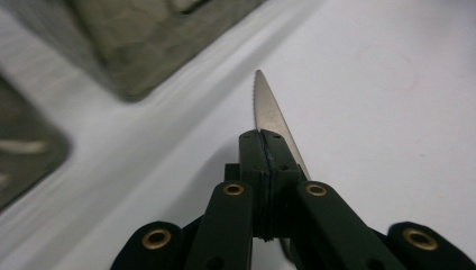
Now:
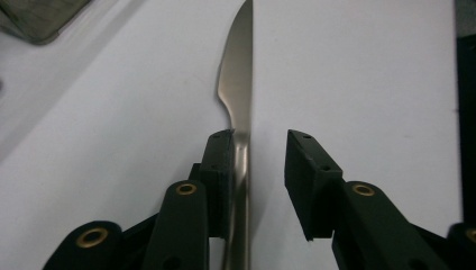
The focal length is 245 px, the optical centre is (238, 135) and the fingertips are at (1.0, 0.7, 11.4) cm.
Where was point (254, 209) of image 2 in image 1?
out of view
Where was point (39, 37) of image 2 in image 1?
[132, 93]
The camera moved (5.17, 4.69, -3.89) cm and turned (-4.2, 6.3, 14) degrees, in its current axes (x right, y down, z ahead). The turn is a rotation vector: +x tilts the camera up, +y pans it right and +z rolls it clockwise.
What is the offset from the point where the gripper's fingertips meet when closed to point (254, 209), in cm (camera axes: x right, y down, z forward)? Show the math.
Match in image 1: out of view, so can't triangulate
Depth ≈ 12.4 cm
Right of the camera = (x - centre x) * depth / focal length = (254 - 238) * 12.4 / 245 = 0.8 cm
Down from the camera = (y - centre y) * depth / focal length = (209 - 135) * 12.4 / 245 = 3.7 cm
From the fingertips = (right, down, depth) - fingertips = (0.8, 3.7, 12.4) - (1.0, 0.7, 11.4) = (-0.2, 3.0, 1.0) cm
Between the fingers? no
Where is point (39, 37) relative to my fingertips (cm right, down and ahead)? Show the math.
Match in image 1: (132, 93)
Lens distortion: small
Corrected for the turn = (132, 93) rotated by (4.2, -6.3, -14) degrees = (87, 104)
Shift in y = 104 - 37 = 67 px
Pixels from centre = 104 - 135 = -31 px
Depth = (focal length * move down - pixels from centre * move ahead) / shift = (245 * 4.69 - (-31) * (-3.89)) / 67 = (1149.05 - 120.59) / 67 = 1028.46 / 67 = 15.4 cm
Right of the camera = (x - centre x) * depth / focal length = (39 - 238) * 15.4 / 245 = -12.5 cm
Down from the camera = (y - centre y) * depth / focal length = (37 - 135) * 15.4 / 245 = -6.2 cm
From the fingertips = (right, down, depth) - fingertips = (-12.5, -6.2, 15.4) - (1.0, 0.7, 11.4) = (-13.5, -6.9, 4.0) cm
Between the fingers? no
